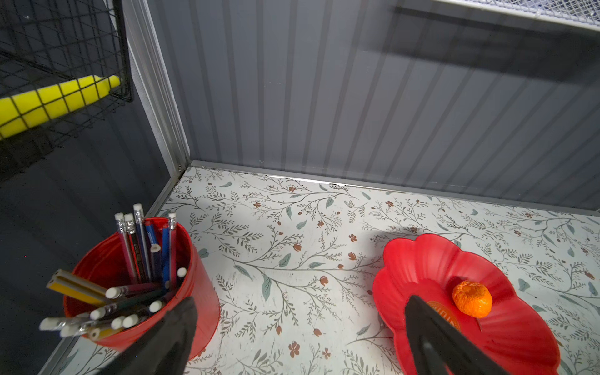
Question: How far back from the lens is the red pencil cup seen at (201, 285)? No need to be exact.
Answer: around 0.23 m

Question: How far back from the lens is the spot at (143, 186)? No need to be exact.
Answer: around 0.45 m

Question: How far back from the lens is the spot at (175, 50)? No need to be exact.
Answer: around 0.40 m

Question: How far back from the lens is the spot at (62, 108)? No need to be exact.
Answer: around 0.13 m

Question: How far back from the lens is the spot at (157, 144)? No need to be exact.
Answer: around 0.48 m

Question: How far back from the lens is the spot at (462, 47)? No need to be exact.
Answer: around 0.37 m

